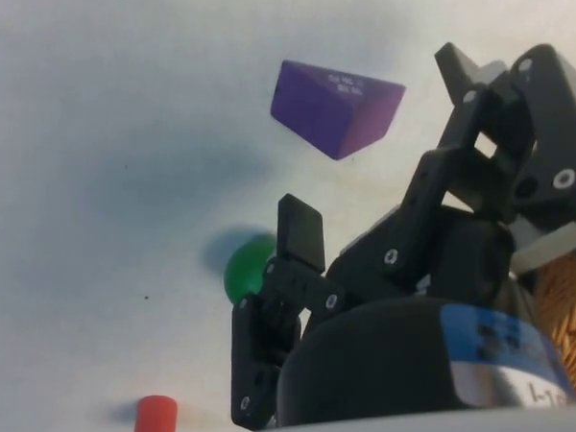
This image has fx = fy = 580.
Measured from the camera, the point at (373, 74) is 0.27m away.
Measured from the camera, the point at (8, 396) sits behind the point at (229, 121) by 0.14m.
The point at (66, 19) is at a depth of 0.24m.
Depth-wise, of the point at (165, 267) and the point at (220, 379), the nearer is the point at (165, 267).
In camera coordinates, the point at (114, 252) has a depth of 0.33m.
